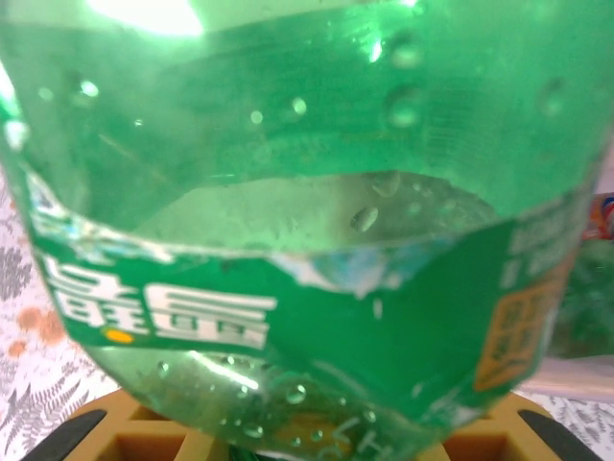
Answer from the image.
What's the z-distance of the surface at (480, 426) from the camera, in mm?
59 millimeters

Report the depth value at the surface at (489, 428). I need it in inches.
2.3 inches

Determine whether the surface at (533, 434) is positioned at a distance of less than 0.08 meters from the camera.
Yep

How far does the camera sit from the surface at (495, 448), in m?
0.055 meters

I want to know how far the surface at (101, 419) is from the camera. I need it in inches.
2.4 inches

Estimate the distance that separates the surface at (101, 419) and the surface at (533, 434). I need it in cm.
6.8 centimeters

